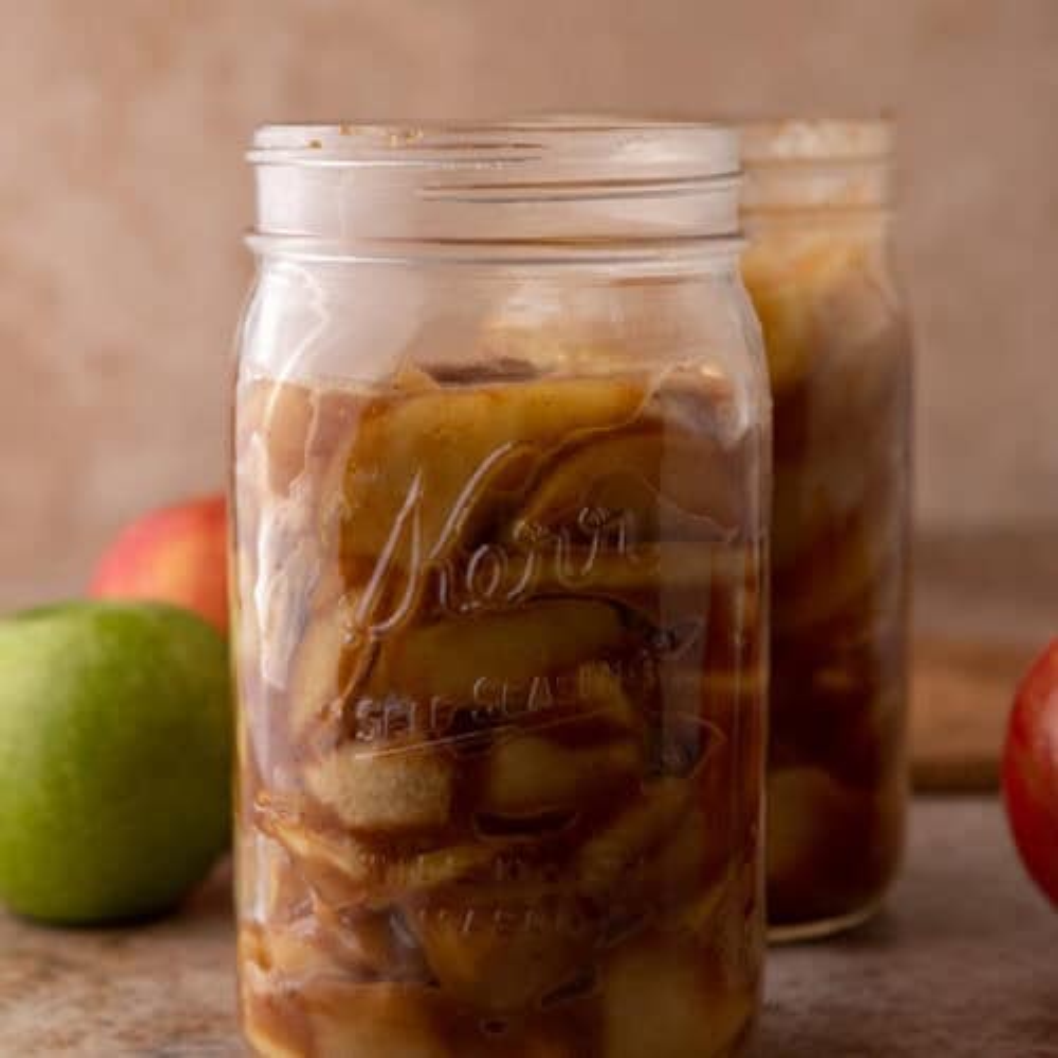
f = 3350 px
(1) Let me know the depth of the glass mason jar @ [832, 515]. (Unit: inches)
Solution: 27
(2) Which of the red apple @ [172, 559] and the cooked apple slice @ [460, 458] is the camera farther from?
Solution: red apple
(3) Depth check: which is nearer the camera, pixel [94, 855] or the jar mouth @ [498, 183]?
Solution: jar mouth @ [498, 183]
